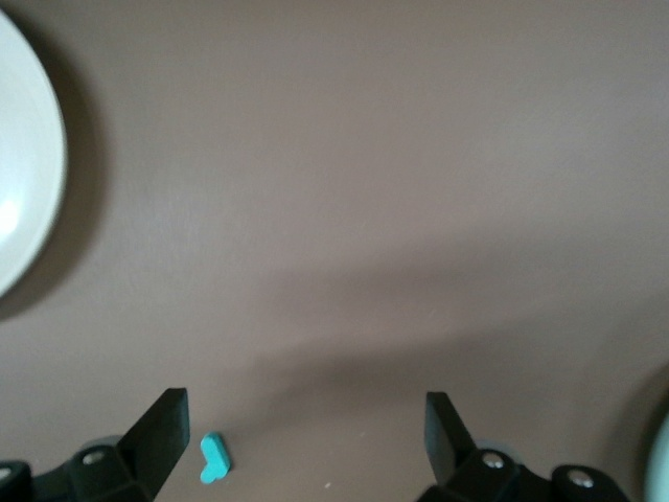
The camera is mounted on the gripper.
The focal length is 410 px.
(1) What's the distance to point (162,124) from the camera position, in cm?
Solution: 24
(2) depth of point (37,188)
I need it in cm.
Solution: 23
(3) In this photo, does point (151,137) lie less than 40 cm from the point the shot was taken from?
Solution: yes
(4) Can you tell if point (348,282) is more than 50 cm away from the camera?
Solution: no
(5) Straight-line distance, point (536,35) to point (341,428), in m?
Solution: 0.27
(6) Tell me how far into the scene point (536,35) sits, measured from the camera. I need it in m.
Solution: 0.25
